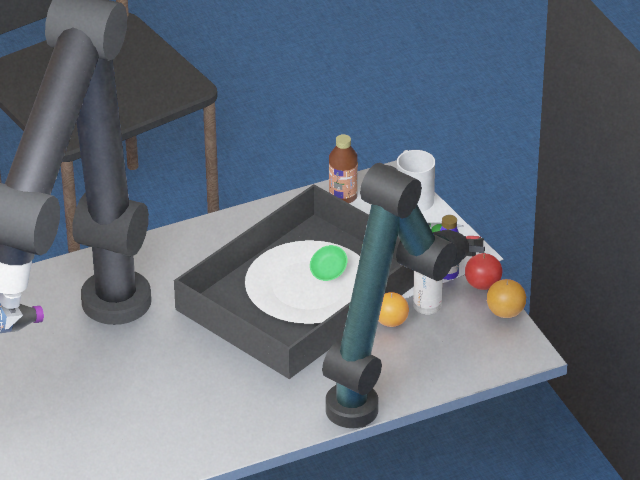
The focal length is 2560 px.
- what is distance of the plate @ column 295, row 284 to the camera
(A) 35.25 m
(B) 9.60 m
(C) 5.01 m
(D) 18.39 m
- (C)
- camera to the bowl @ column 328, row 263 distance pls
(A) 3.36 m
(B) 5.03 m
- (B)
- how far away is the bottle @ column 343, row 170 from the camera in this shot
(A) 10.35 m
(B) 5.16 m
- (B)
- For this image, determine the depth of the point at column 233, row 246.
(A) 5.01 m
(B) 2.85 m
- (A)
